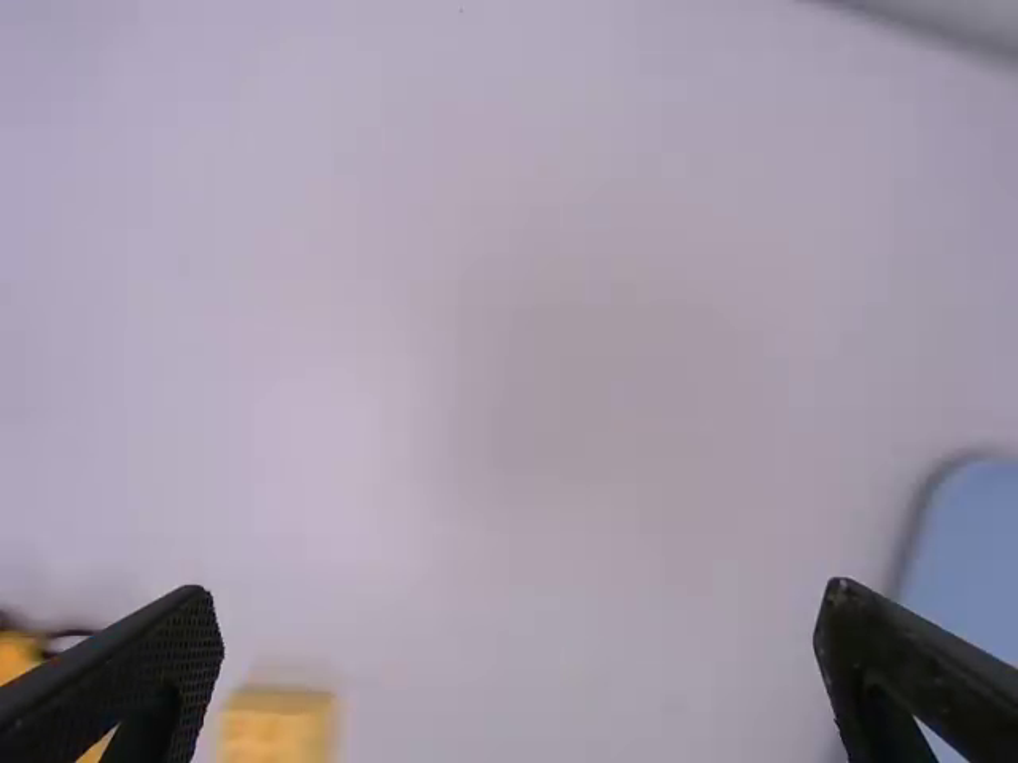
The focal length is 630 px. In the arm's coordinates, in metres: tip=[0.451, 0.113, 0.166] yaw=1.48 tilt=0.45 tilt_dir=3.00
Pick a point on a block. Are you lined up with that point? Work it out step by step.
Block: at (274, 724)
Going straight down, the gripper lands at: (506, 461)
Error right in the picture ≈ -0.107 m
Error up in the picture ≈ -0.116 m
Picture right, in the arm's axes = (cos(yaw), sin(yaw)) = (cos(1.48), sin(1.48)) = (0.091, 0.996)
Picture up, in the arm's axes = (-sin(yaw), cos(yaw)) = (-0.996, 0.091)
Move = error right · picture right + error up · picture up = -0.107 · (0.091, 0.996) + (-0.116) · (-0.996, 0.091) = (0.106, -0.117) m
Target = tip + move = (0.451, 0.113) + (0.106, -0.117) = (0.557, -0.004) m
Length of the move = √(0.106² + (-0.117)²) = 0.158 m
Lined up (within 0.02 m)? 0.158 ≥ 0.02, so no
